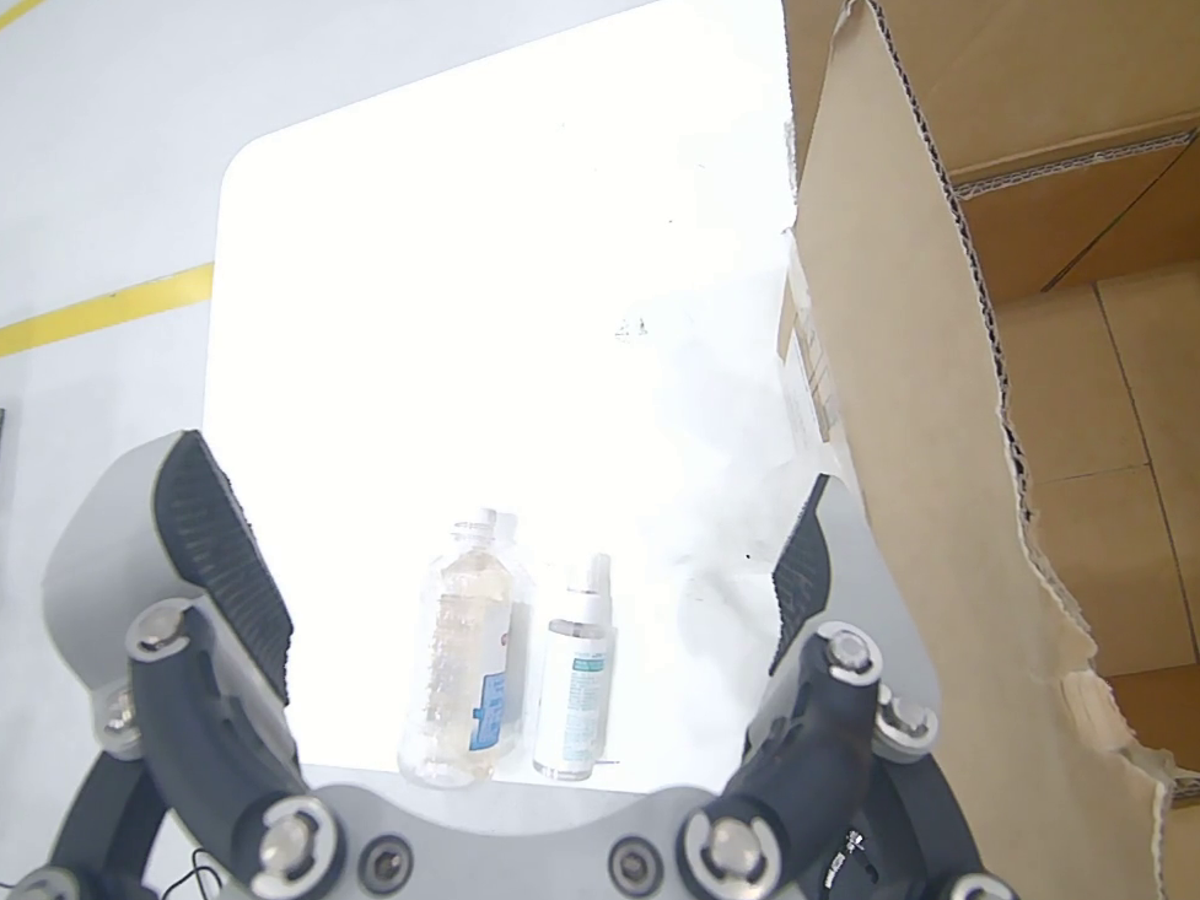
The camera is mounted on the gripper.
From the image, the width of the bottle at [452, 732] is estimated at 5.6 centimeters.
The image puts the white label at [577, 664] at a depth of 36.8 centimeters.
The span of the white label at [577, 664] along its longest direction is 8.1 centimeters.
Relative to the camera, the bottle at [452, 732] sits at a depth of 37.1 centimeters.
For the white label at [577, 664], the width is 3.8 centimeters.
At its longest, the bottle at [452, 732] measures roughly 17.9 centimeters.
